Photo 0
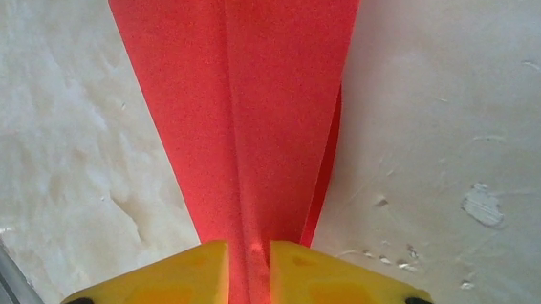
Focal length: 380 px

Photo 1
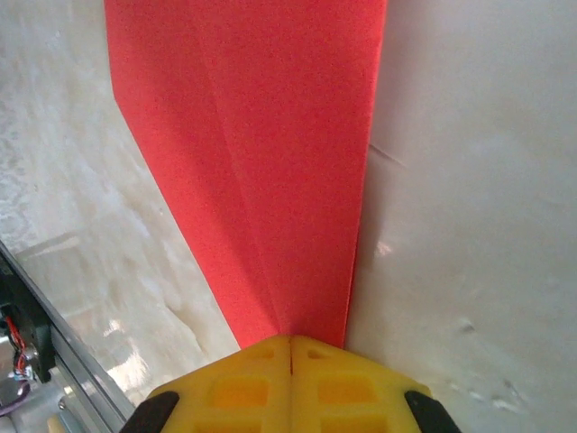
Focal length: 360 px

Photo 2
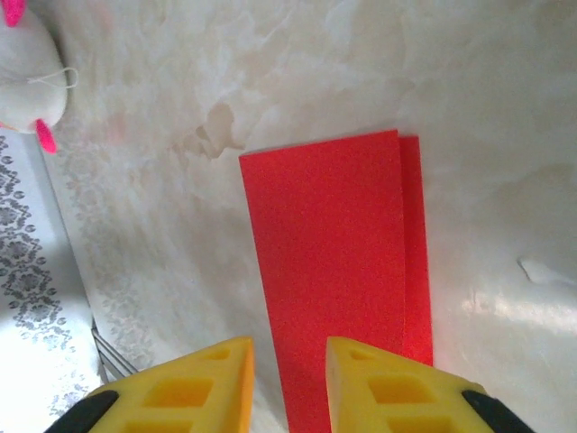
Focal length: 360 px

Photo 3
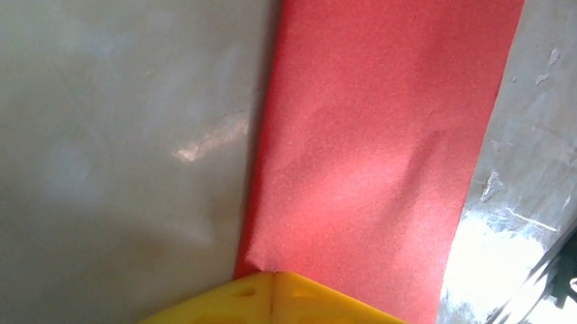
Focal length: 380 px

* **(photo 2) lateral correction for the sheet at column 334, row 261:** right
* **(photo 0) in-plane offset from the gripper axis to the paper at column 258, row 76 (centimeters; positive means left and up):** [-0.2, 3.8]
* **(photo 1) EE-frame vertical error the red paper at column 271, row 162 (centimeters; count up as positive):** 4.8
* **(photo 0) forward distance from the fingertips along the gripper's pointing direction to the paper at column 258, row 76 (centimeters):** 2.8
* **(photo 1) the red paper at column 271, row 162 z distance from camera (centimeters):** 8.3
